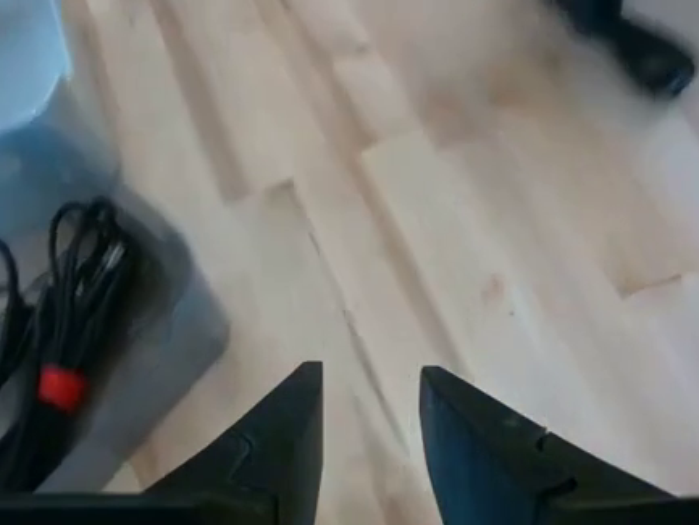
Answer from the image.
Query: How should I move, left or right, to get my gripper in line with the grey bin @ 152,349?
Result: Left
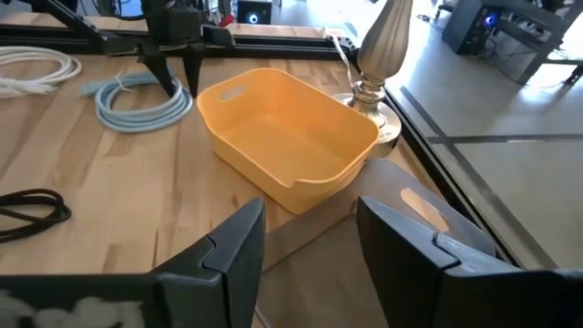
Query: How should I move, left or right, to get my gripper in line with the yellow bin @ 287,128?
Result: Left
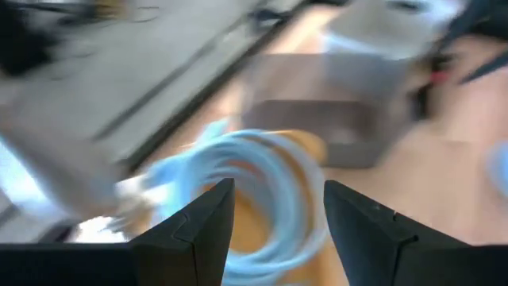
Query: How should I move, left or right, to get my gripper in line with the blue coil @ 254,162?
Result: Left
